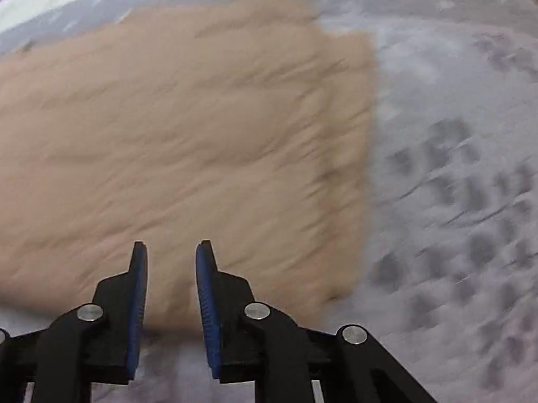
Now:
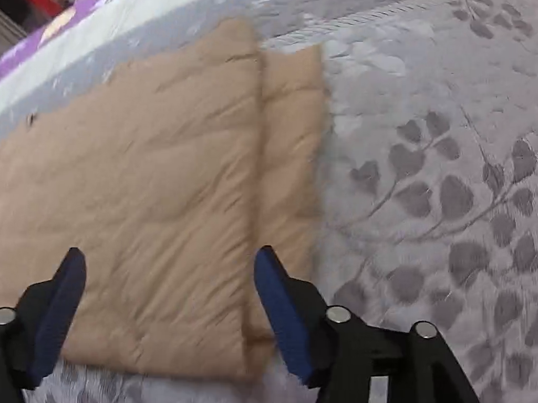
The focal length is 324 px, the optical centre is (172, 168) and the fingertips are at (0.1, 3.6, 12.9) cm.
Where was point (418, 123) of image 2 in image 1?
[446, 126]
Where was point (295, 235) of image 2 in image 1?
[354, 201]
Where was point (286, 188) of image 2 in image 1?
[347, 155]
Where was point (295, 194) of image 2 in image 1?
[355, 163]
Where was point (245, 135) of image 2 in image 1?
[317, 93]
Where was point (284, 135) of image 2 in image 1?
[344, 106]
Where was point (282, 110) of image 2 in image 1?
[340, 83]
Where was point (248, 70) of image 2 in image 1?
[311, 35]
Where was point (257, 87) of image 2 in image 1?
[322, 53]
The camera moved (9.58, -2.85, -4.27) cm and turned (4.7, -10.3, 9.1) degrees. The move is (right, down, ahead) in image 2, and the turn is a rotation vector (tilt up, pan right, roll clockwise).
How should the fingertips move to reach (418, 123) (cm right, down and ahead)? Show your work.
In image 1: (446, 126)
Lens distortion: too large to triangulate
Estimated depth ≈ 16.9 cm
Right of the camera ≈ 16.5 cm
Down from the camera ≈ -3.0 cm
From the fingertips = (right, down, depth) − fingertips = (16.5, -3.0, 16.9) − (0.1, 3.6, 12.9) = (16.4, -6.6, 4.0) cm
Is that point where the fingertips would close? no
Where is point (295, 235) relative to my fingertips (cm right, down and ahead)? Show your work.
In image 1: (354, 201)
Lens distortion: too large to triangulate
Estimated depth ≈ 17.8 cm
Right of the camera ≈ 7.3 cm
Down from the camera ≈ 3.9 cm
From the fingertips = (right, down, depth) − fingertips = (7.3, 3.9, 17.8) − (0.1, 3.6, 12.9) = (7.2, 0.3, 4.9) cm
Is that point where the fingertips would close? no
